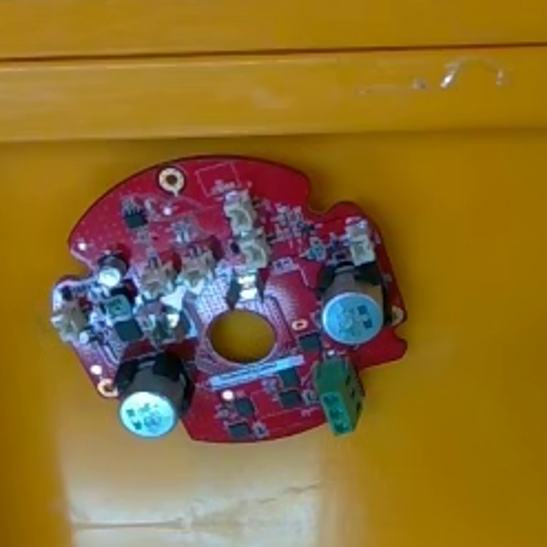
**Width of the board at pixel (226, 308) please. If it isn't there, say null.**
9.6 centimeters

